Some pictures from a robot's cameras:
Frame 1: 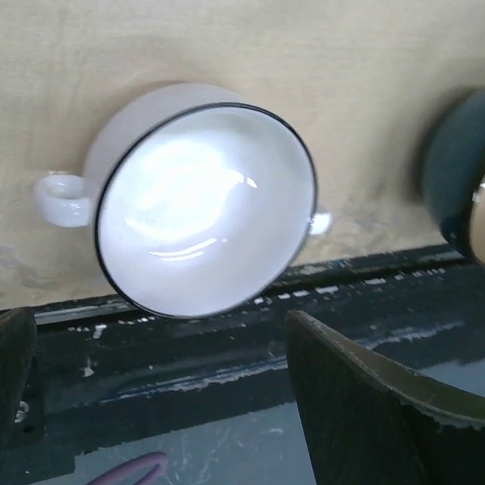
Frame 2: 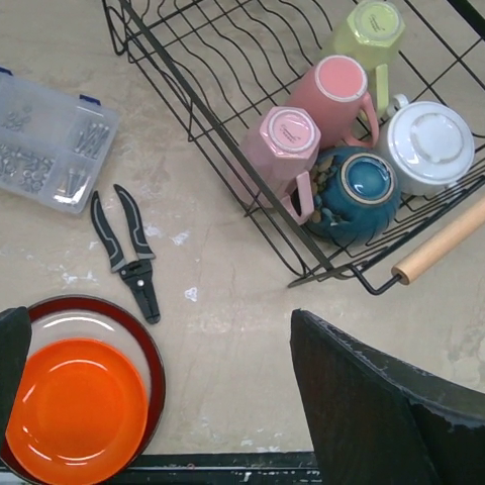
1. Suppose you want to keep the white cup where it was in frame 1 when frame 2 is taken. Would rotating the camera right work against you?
no
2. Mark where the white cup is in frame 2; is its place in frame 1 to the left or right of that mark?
left
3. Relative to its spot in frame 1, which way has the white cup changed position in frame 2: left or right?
right
